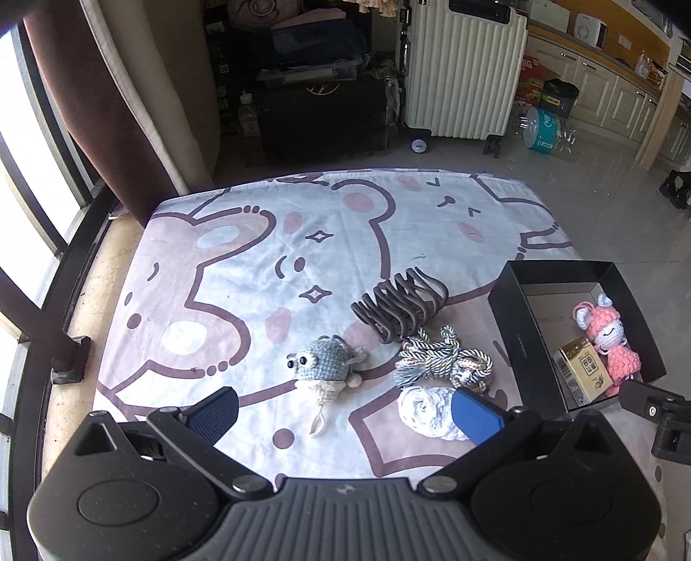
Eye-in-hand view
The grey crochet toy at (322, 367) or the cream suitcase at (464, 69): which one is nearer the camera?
The grey crochet toy

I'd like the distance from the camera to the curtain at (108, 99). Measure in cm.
Approx. 27.4 centimeters

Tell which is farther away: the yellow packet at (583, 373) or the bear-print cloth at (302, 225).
The bear-print cloth

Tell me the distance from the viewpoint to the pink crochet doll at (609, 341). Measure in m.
Approx. 0.297 meters

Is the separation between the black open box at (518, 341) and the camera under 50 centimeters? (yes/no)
Yes

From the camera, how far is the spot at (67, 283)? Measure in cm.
Approx. 37.5 centimeters

